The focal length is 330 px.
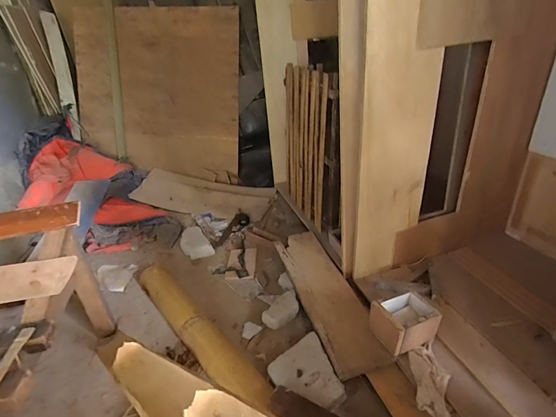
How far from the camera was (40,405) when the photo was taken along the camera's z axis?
3.422ft

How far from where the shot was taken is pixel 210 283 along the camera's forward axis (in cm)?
138.5

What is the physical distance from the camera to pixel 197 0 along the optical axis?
201.6cm

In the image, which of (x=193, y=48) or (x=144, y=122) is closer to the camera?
(x=193, y=48)

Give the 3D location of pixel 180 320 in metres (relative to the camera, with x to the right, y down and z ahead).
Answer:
(-0.357, 0.407, 1.187)

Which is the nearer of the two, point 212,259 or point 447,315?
point 447,315

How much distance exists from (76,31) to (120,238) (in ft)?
4.696

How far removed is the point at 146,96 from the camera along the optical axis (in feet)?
6.892

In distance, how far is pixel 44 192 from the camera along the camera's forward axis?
1.885m

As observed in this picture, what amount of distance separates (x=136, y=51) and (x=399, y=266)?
6.356 ft

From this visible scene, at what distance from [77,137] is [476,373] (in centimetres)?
249.0

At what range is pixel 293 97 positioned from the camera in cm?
148.5

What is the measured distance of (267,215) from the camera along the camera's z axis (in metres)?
1.800

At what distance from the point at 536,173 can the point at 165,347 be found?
1462mm

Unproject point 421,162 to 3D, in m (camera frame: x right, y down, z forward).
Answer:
(0.464, -0.147, 1.049)

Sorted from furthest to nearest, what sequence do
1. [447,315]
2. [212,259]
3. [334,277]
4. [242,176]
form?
1. [242,176]
2. [212,259]
3. [334,277]
4. [447,315]

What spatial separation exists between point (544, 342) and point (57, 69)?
9.251 ft

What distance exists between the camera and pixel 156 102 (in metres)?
2.104

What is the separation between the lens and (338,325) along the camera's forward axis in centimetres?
103.0

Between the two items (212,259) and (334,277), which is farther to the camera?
(212,259)

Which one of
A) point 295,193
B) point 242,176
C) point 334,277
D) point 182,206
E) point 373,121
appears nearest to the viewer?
point 373,121

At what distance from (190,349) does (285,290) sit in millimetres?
396

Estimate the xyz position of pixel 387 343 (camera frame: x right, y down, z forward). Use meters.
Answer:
(0.328, 0.403, 0.972)
